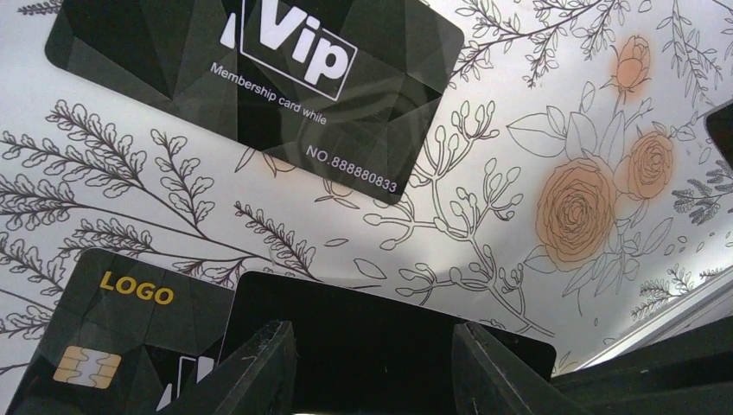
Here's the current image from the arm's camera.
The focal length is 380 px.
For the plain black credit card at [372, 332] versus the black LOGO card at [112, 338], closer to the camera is the black LOGO card.
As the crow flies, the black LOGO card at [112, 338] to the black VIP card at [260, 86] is 6.8 cm.
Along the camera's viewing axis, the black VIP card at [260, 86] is 8.9 cm out.
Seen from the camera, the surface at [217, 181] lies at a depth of 8.9 cm.
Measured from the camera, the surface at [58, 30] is 7.4 cm away.
